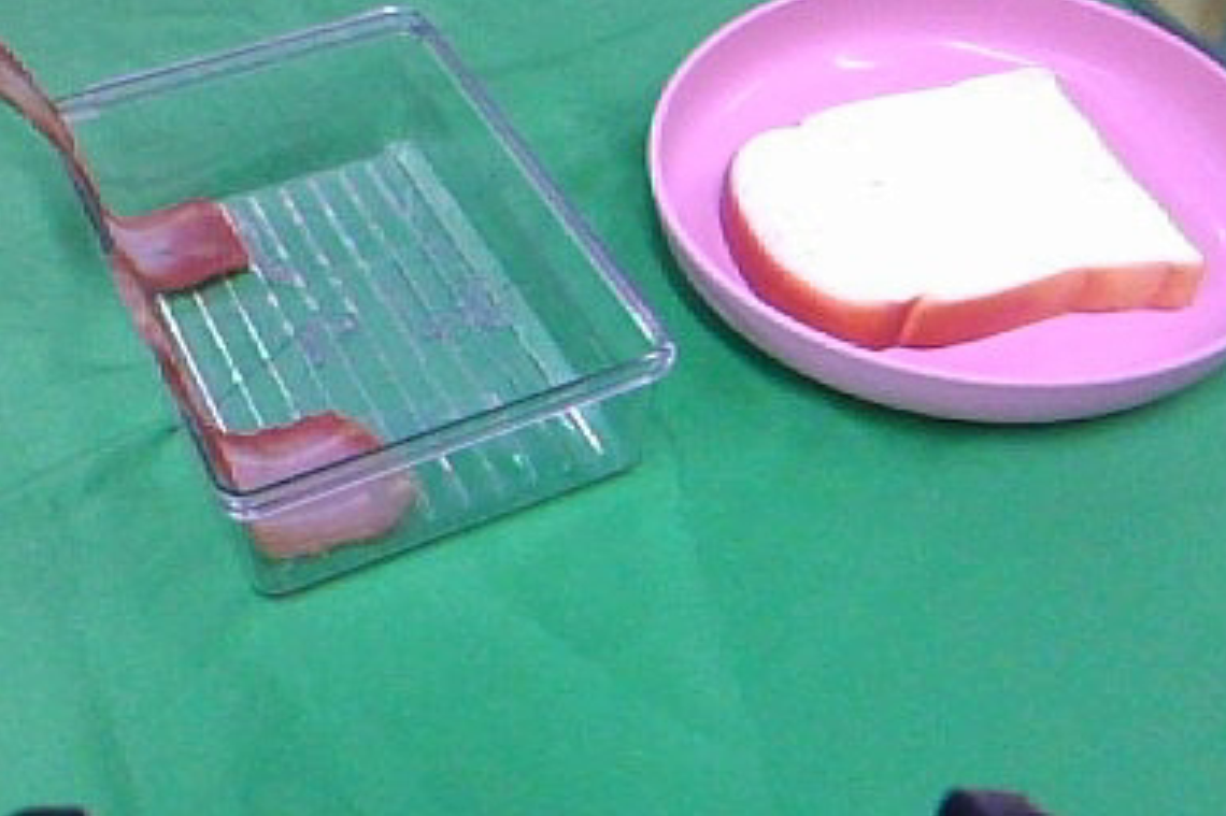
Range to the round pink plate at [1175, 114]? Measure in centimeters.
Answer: about 55.4 centimetres
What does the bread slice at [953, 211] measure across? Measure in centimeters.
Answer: about 13.3 centimetres
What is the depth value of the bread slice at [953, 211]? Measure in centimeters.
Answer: about 50.7 centimetres
